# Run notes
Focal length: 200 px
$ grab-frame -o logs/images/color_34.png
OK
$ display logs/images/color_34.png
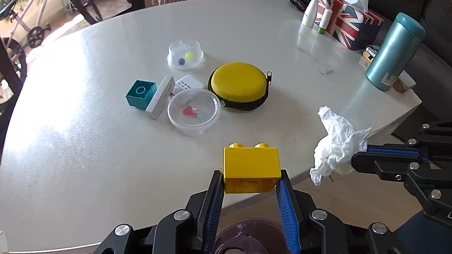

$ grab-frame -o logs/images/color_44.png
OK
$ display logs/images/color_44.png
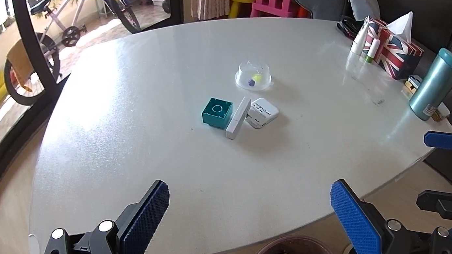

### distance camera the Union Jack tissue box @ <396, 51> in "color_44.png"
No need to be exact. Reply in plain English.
From the lens, the Union Jack tissue box @ <396, 51> in "color_44.png" is about 372 mm away.

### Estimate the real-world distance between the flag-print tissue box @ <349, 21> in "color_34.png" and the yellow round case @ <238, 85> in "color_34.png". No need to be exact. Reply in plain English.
In the real scene, the flag-print tissue box @ <349, 21> in "color_34.png" and the yellow round case @ <238, 85> in "color_34.png" are separated by 344 mm, point to point.

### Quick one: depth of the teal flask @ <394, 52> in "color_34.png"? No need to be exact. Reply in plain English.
The depth at the teal flask @ <394, 52> in "color_34.png" is 277 mm.

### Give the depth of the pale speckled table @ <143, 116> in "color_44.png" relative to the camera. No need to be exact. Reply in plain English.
The z-distance from the camera to the pale speckled table @ <143, 116> in "color_44.png" is 268 mm.

